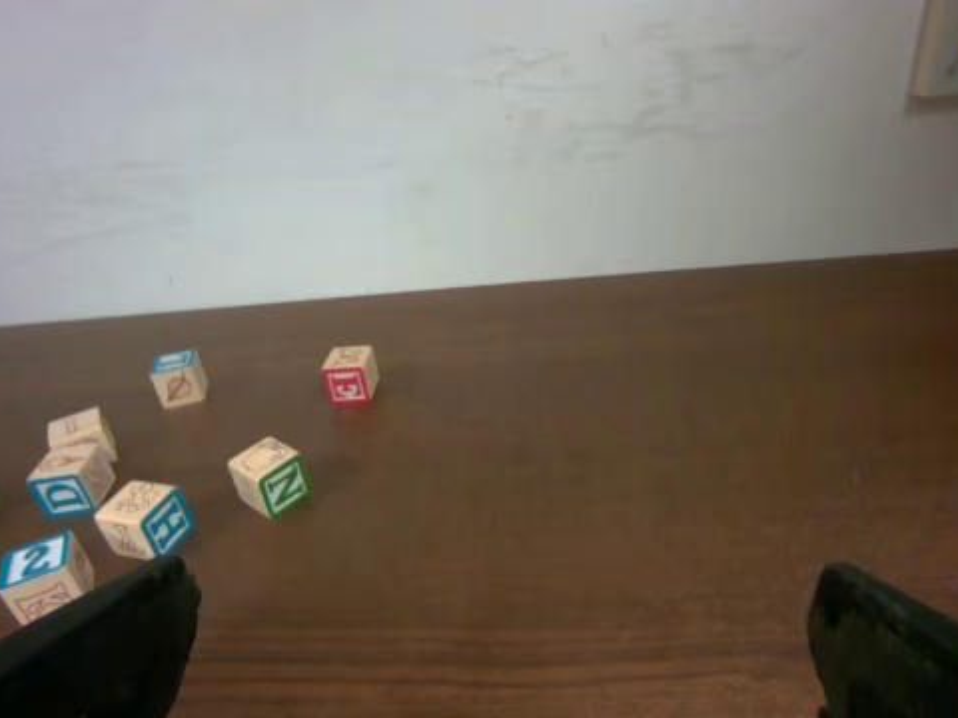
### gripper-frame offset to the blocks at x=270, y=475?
left 128 mm, down 137 mm, forward 225 mm

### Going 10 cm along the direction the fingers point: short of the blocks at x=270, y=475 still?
yes

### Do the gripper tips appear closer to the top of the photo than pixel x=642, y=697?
yes

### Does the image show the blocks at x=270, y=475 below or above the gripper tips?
above

